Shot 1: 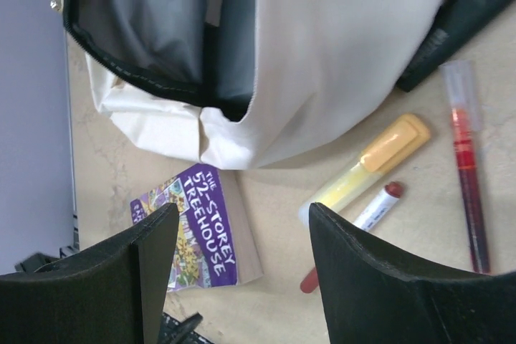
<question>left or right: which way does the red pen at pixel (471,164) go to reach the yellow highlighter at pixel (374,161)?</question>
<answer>left</answer>
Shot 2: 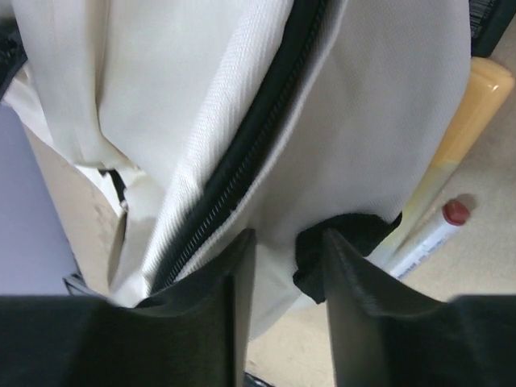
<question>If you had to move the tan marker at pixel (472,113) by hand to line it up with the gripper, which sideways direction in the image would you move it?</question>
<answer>left</answer>
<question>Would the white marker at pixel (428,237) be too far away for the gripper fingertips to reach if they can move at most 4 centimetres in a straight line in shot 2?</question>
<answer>yes</answer>
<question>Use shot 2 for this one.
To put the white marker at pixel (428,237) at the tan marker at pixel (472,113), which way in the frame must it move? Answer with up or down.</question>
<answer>up</answer>
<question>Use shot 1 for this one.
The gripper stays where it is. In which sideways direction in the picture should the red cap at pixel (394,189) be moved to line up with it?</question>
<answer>left</answer>
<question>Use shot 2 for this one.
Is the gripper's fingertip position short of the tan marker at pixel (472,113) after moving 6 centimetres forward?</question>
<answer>no</answer>
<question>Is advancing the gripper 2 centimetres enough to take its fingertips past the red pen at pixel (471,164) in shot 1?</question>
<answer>no</answer>
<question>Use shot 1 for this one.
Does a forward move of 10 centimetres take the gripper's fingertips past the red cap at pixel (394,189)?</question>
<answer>yes</answer>
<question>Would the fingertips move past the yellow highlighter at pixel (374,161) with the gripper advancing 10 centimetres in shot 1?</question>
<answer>yes</answer>
